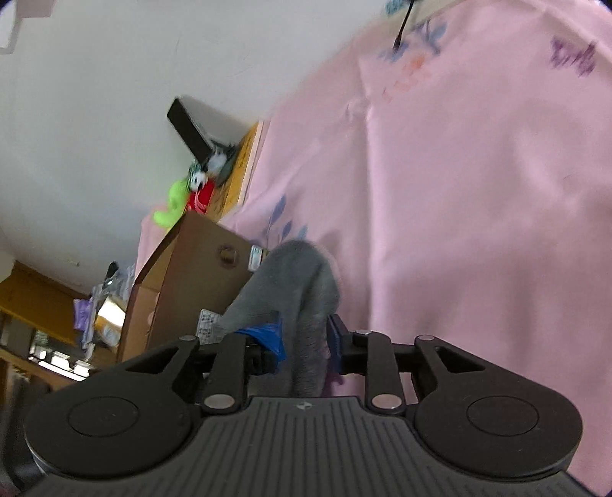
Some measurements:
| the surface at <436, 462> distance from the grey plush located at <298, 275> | 16.9 cm |
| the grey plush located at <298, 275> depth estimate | 20.4 cm |
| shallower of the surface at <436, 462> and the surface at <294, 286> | The surface at <436, 462> |
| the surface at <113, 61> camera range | 40.7 cm |
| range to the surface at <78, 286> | 165.6 cm |
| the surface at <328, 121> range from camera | 34.5 cm |
